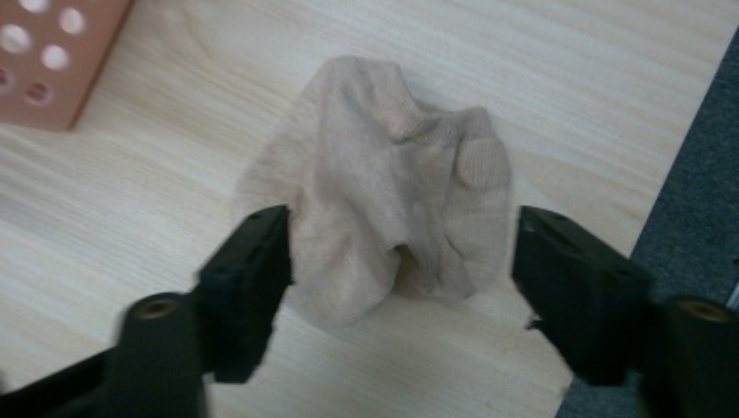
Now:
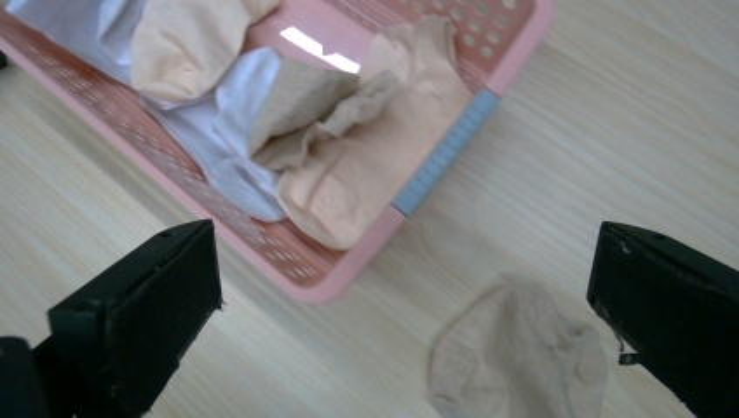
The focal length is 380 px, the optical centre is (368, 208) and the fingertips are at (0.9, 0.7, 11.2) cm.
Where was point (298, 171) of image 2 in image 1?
out of view
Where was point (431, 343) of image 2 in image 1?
[233, 192]
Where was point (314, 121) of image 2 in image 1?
out of view
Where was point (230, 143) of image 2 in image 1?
out of view
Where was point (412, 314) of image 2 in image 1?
[198, 155]
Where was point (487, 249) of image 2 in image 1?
[295, 24]
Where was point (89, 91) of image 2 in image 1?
out of view
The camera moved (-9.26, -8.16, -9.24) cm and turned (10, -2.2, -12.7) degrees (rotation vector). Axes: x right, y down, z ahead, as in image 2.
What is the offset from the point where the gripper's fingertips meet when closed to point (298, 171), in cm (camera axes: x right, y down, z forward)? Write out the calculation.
In image 1: out of view, so can't triangulate
Depth ≈ 26.8 cm
Right of the camera = (x − centre x) × depth / focal length = (298 − 368) × 26.8 / 380 = -4.9 cm
Down from the camera = (y − centre y) × depth / focal length = (171 − 208) × 26.8 / 380 = -2.6 cm
From the fingertips = (right, down, depth) − fingertips = (-4.9, -2.6, 26.8) − (0.9, 0.7, 11.2) = (-5.8, -3.3, 15.6) cm
Between the fingers? no
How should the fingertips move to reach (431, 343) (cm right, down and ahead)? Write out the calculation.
In image 1: (233, 192)
Lens distortion: small
Without the rotation = (233, 192) rotated by (-10, 2.2, 12.7) degrees = (248, 230)
Disparity in x = 248 − 431 = -183 px
Pixels from centre = 248 − 368 = -120 px
Depth = (focal length × move right − pixels from centre × move ahead) / disparity = (380 × (-9.26) − (-120) × (-9.24)) / (-183) = (-3518.8 − 1108.8) / (-183) = -4627.6 / (-183) = 25.3 cm
Right of the camera = (x − centre x) × depth / focal length = (431 − 368) × 25.3 / 380 = 4.2 cm
Down from the camera = (y − centre y) × depth / focal length = (343 − 208) × 25.3 / 380 = 9.0 cm
From the fingertips = (right, down, depth) − fingertips = (4.2, 9.0, 25.3) − (0.9, 0.7, 11.2) = (3.3, 8.3, 14.1) cm
Between the fingers? no
